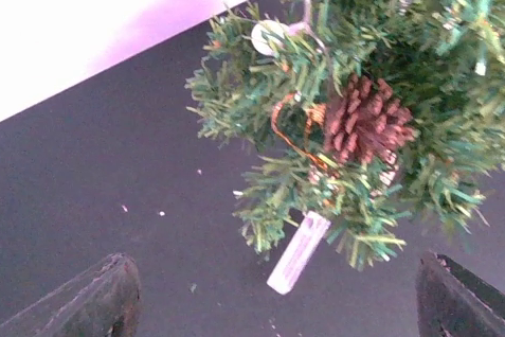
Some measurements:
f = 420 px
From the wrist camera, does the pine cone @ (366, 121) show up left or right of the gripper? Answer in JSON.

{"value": "right"}

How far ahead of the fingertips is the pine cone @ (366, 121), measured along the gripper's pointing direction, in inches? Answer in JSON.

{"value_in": 4.0}

